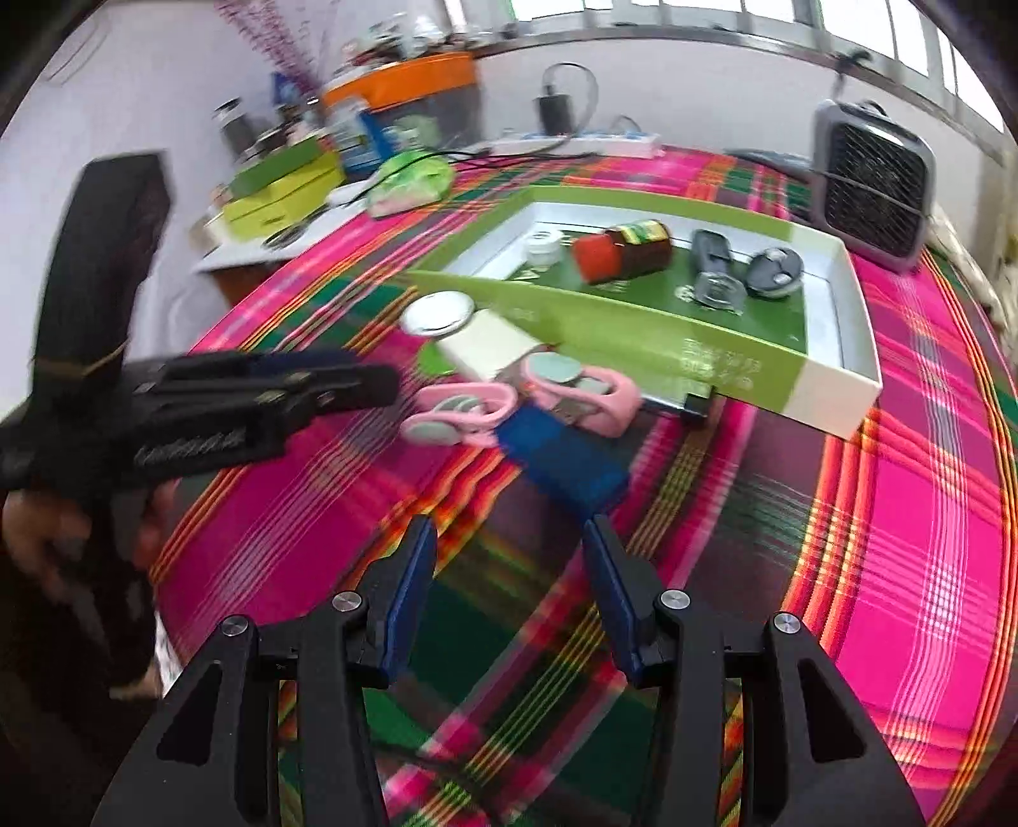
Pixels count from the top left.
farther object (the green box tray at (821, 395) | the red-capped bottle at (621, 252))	red-capped bottle
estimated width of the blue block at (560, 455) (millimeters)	26
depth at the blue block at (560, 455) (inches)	5.4
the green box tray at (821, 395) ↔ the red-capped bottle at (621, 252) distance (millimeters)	132
